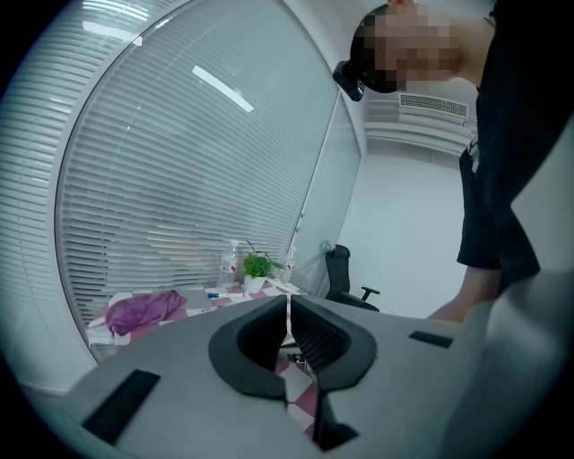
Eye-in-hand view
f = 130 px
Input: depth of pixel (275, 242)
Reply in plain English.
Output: Roughly 0.831m.
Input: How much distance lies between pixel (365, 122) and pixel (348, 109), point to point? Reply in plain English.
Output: I'd say 0.682m.
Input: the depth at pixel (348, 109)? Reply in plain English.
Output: Approximately 1.037m.
